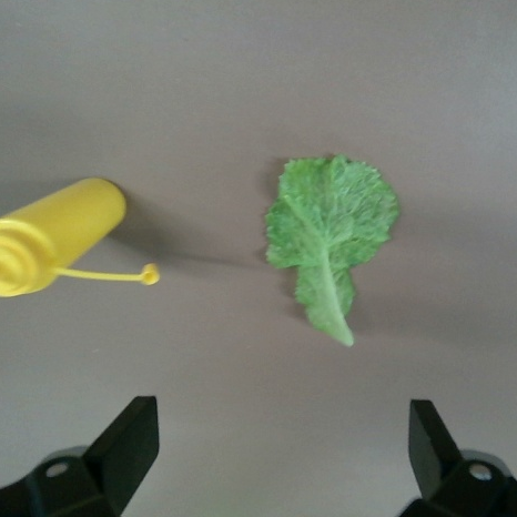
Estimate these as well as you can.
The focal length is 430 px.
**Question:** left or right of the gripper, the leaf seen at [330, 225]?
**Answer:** Right.

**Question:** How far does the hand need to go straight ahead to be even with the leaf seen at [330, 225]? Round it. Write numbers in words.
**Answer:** Twenty-two centimetres.

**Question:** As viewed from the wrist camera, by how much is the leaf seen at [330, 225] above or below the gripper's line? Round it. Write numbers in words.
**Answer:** Up: six centimetres.

